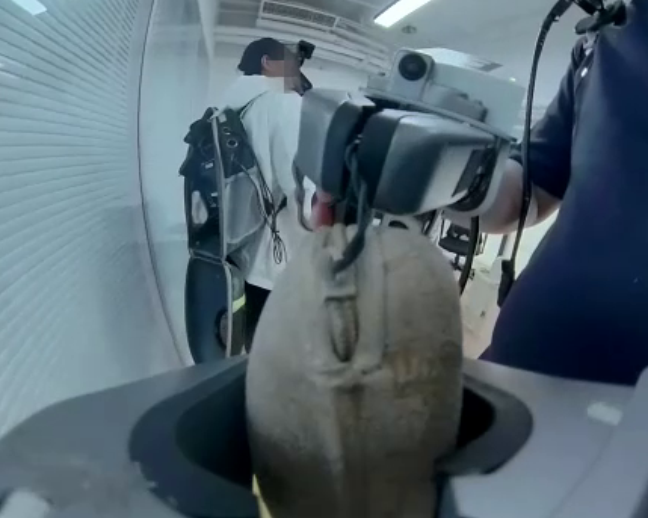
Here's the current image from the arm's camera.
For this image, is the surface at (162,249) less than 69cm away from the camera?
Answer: no
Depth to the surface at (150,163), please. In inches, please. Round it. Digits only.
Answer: 31
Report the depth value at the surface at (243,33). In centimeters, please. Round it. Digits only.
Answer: 183
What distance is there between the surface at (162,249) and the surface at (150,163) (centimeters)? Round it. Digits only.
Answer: 40
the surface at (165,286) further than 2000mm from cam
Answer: no
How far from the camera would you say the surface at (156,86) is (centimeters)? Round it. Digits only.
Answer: 71
